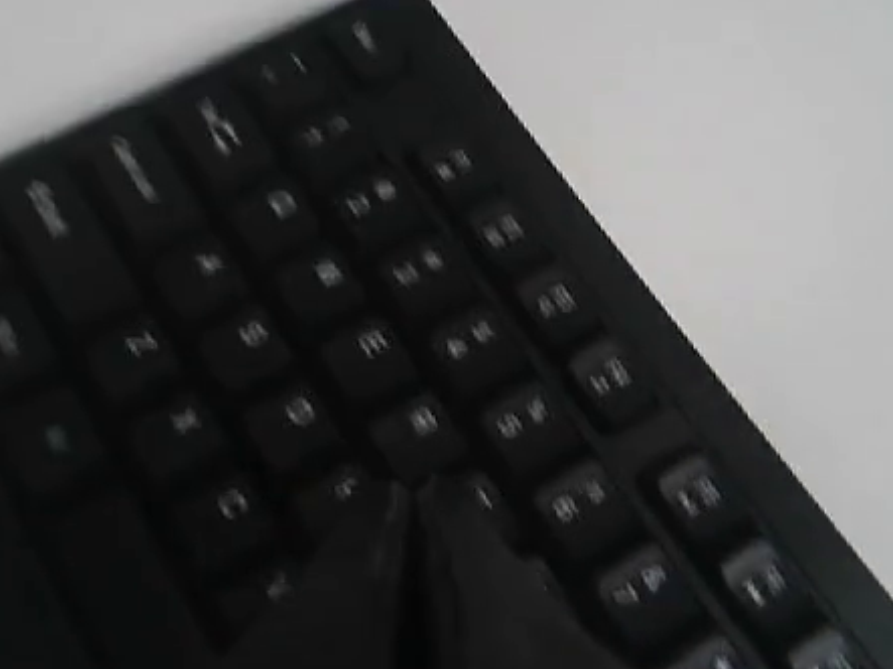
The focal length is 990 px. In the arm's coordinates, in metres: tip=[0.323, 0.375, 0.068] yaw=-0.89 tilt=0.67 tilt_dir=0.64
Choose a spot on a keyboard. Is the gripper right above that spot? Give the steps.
Keyboard: pixel (307, 273)
Going straight down, the gripper lands at: (382, 621)
Error right in the picture ~ -0.016 m
Error up in the picture ~ 0.066 m
Picture right, in the arm's axes = (cos(yaw), sin(yaw)) = (cos(-0.89), sin(-0.89)) = (0.629, -0.777)
Picture up, in the arm's axes = (-sin(yaw), cos(yaw)) = (0.777, 0.629)
Move = error right * picture right + error up * picture up = -0.016 * (0.629, -0.777) + 0.066 * (0.777, 0.629) = (0.041, 0.054) m
Target = tip + move = (0.323, 0.375) + (0.041, 0.054) = (0.364, 0.429) m
Distance to move = sqrt(0.041**2 + 0.054**2) = 0.068 m
Lined up (within 0.02 m)? 0.068 >= 0.02, so no
